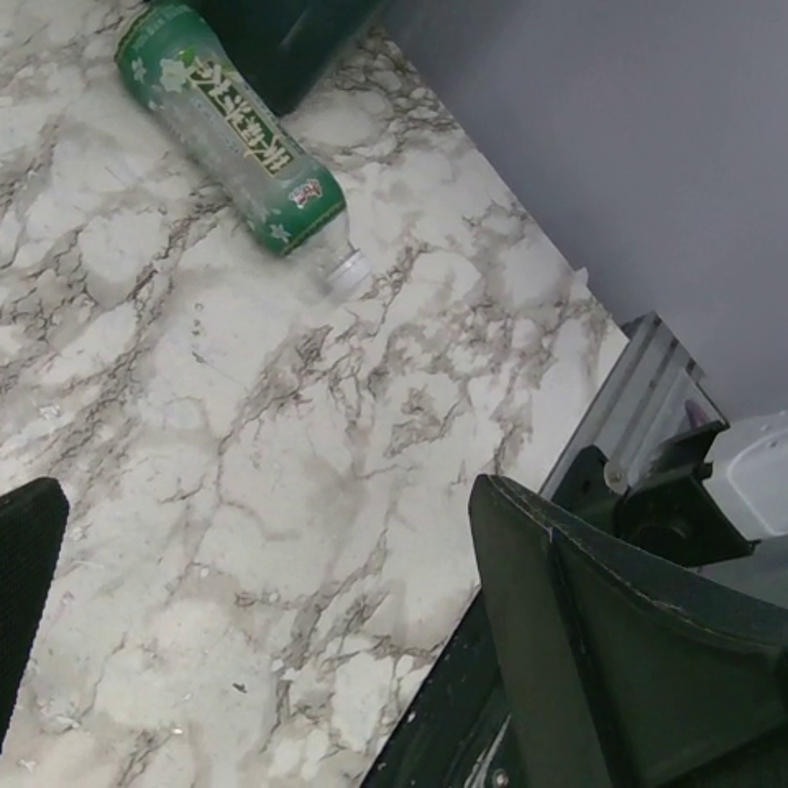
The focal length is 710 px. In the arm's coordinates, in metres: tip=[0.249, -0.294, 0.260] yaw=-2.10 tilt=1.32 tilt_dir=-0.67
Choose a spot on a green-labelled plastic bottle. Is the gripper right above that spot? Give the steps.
Green-labelled plastic bottle: at (184, 82)
Where the gripper would land: (35, 619)
Gap right in the image ≈ 0.035 m
Gap up in the image ≈ 0.323 m
Image right, in the arm's axes = (cos(yaw), sin(yaw)) = (cos(-2.10), sin(-2.10)) = (-0.505, -0.863)
Image up, in the arm's axes = (-sin(yaw), cos(yaw)) = (0.863, -0.505)
Move = gap right × image right + gap up × image up = 0.035 × (-0.505, -0.863) + 0.323 × (0.863, -0.505) = (0.261, -0.193) m
New position = tip + move = (0.249, -0.294) + (0.261, -0.193) = (0.510, -0.487) m
Length of the move = √(0.261² + (-0.193)²) = 0.325 m
Lined up (within 0.02 m)? 0.325 ≥ 0.02, so no
